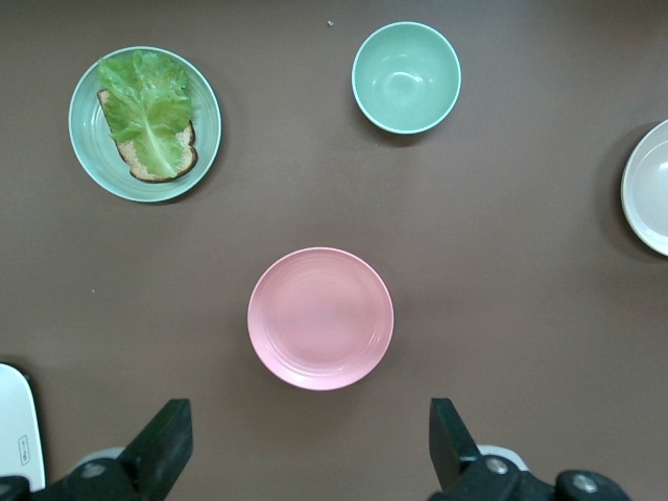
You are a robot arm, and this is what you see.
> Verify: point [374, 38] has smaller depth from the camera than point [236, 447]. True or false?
true
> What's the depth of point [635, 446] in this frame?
0.587 meters
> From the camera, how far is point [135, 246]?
0.561 meters
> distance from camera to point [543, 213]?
0.559 meters
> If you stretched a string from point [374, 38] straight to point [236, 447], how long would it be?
0.590 meters
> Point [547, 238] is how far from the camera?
0.562 meters
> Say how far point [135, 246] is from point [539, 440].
0.643 meters
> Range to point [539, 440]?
0.586 meters
